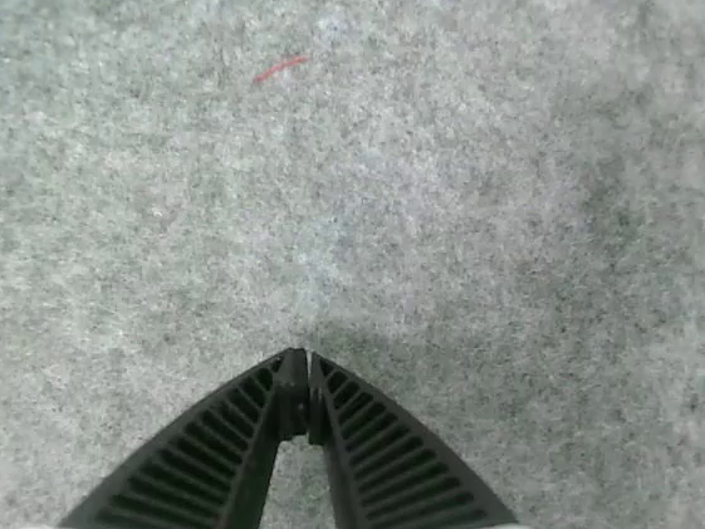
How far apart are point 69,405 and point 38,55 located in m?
0.086

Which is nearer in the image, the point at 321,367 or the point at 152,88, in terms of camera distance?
the point at 321,367

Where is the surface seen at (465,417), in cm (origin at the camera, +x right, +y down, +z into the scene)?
(2.8, 3.8, 14.0)

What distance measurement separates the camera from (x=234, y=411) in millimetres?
103

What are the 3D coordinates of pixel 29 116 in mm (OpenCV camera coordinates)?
(-79, -36, 139)

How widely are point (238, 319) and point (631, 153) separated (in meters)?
0.111

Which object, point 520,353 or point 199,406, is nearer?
point 199,406

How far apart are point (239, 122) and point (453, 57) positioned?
58 mm

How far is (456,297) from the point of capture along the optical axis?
0.470 feet

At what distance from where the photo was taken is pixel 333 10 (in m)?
0.149

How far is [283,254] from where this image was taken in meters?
0.141

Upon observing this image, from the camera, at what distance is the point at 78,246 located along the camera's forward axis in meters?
0.136

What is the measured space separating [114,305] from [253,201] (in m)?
0.042

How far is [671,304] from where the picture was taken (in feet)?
0.484

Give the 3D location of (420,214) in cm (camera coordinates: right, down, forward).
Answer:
(1.7, -1.3, 14.5)

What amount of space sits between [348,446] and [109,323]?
0.233 feet

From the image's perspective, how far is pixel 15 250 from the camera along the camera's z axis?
0.443 ft

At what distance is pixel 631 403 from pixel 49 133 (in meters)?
0.159

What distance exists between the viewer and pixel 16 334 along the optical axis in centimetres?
13.3

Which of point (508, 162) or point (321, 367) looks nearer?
point (321, 367)

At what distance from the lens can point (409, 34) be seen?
0.150 metres
